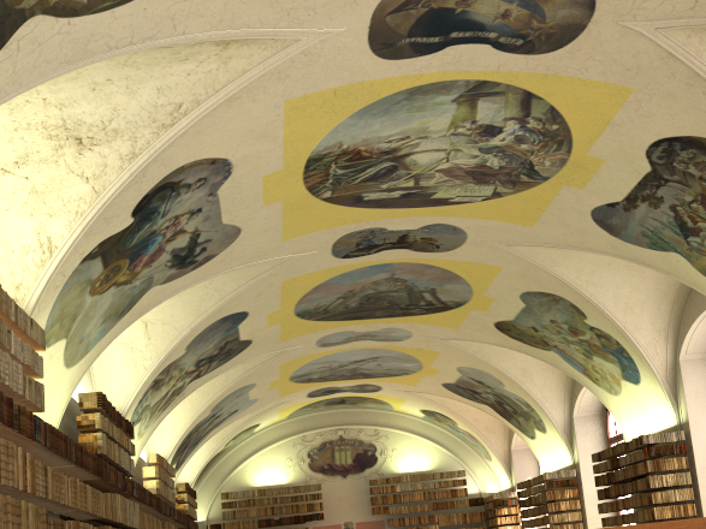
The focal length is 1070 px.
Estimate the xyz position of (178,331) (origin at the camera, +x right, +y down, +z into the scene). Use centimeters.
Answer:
(-314, 122, 1956)

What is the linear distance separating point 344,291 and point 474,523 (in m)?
17.9

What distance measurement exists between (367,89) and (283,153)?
5.49 feet

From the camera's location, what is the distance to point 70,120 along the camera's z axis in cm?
1143

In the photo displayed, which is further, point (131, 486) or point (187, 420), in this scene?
point (187, 420)

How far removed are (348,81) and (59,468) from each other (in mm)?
6157

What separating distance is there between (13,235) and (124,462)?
271 inches

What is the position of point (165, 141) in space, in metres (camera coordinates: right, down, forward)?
(-2.03, -1.33, 11.93)

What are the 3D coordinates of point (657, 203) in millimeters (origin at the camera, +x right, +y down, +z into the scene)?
(4511, -907, 15617)

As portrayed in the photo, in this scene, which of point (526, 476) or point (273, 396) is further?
point (526, 476)

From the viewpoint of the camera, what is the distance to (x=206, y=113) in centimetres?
1185

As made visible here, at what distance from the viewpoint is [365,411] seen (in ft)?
124

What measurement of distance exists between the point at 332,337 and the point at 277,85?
577 inches

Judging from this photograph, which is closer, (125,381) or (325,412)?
(125,381)

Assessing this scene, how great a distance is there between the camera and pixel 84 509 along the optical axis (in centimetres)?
1384

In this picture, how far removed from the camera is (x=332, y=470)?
37.3 m

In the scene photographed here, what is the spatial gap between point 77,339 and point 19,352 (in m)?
3.65

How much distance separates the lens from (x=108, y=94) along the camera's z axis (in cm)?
1124

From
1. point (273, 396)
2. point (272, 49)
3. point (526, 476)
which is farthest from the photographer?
point (526, 476)

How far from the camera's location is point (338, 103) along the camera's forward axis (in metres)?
13.1

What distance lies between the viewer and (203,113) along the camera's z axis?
11838 millimetres

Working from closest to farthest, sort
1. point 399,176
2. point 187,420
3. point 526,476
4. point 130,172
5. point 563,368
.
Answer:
point 130,172
point 399,176
point 563,368
point 187,420
point 526,476

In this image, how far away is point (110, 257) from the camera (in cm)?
1363
